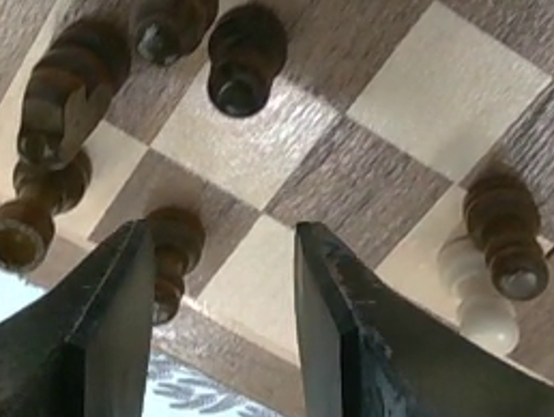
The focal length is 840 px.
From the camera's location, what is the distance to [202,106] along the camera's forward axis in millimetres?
179

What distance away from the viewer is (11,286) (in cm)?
24.2

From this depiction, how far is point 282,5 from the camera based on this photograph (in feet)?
0.543

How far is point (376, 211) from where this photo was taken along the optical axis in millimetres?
191

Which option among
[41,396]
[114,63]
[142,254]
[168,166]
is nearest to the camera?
[41,396]

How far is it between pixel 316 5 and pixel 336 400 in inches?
3.54

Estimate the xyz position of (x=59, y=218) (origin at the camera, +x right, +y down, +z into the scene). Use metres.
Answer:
(-0.052, 0.002, 0.197)

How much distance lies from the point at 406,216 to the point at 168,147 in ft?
0.181

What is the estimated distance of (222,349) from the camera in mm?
216

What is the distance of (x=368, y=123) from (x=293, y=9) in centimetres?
3.0

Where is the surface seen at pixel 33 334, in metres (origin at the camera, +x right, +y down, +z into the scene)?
(-0.027, 0.014, 0.093)

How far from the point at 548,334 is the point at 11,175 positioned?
0.430 ft

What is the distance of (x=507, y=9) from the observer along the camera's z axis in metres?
0.164

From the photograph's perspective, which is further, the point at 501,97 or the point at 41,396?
the point at 501,97

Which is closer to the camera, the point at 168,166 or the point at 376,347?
the point at 376,347

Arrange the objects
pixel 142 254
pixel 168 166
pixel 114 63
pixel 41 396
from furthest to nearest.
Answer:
pixel 168 166
pixel 114 63
pixel 142 254
pixel 41 396

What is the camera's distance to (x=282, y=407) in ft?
0.741

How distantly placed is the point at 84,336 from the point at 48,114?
2.34 inches

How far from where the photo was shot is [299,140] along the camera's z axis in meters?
0.182

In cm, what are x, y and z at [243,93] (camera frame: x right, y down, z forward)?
(-0.6, -2.0, 14.8)

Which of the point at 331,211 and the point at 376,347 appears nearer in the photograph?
the point at 376,347

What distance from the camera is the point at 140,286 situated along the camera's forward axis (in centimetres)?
13.6

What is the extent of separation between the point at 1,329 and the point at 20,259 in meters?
0.072
